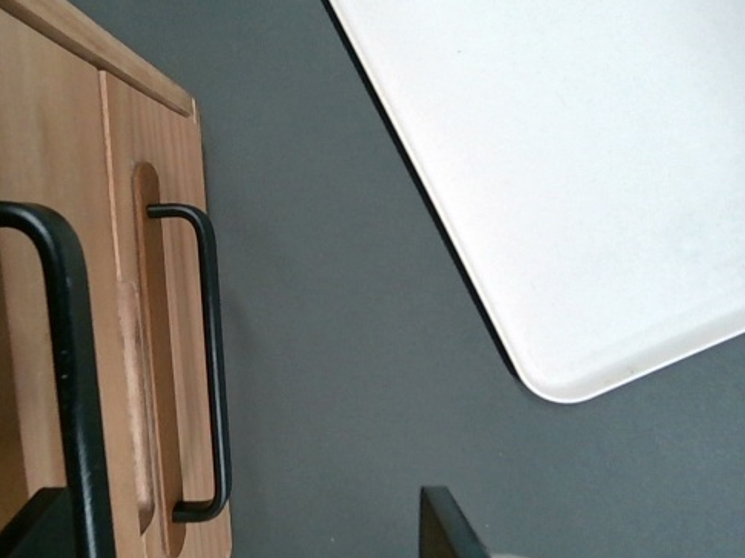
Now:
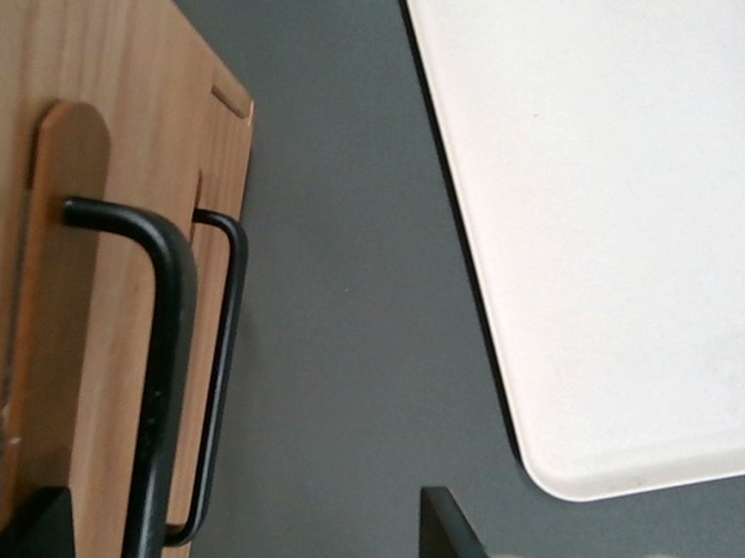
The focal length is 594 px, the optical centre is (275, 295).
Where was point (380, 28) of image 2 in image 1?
[295, 3]
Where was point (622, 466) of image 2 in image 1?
[613, 360]
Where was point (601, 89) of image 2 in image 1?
[514, 13]
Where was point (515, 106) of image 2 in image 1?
[438, 47]
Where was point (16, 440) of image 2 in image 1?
moved
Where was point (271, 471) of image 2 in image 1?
[290, 440]
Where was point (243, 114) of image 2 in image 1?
[186, 112]
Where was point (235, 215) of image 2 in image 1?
[199, 206]
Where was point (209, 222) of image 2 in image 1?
[171, 214]
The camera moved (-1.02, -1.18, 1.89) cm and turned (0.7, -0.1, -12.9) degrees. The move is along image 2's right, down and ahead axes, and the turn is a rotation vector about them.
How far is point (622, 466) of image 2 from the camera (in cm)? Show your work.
Same point in image 1: (613, 360)
Lens distortion: small
With the camera's turn undone = (613, 360) rotated by (-0.7, 0.1, 12.9) degrees = (591, 442)
Parallax in x = 591 − 622 = -31 px
Pixels from centre = 591 − 275 = 316 px
Depth = (focal length × move right − pixels from centre × move ahead) ÷ parallax = (594 × (-1.02) − 316 × 1.89) ÷ (-31) = (-605.88 − 597.24) ÷ (-31) = -1203.12 ÷ (-31) = 38.8 cm
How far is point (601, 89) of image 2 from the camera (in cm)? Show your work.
Same point in image 1: (514, 13)
Lens distortion: small
With the camera's turn undone = (514, 13) rotated by (-0.7, 0.1, 12.9) degrees = (570, 82)
Parallax in x = 570 − 601 = -31 px
Pixels from centre = 570 − 275 = 295 px
Depth = (focal length × move right − pixels from centre × move ahead) ÷ parallax = (594 × (-1.02) − 295 × 1.89) ÷ (-31) = (-605.88 − 557.55) ÷ (-31) = -1163.43 ÷ (-31) = 37.5 cm
